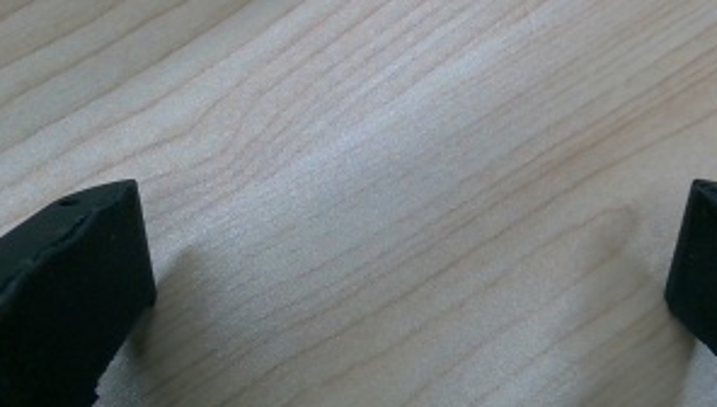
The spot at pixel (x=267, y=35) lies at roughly 120 mm from the camera.
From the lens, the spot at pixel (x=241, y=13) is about 123 mm away.
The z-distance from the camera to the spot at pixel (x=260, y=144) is 109 mm.
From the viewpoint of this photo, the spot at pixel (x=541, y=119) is 111 mm away.
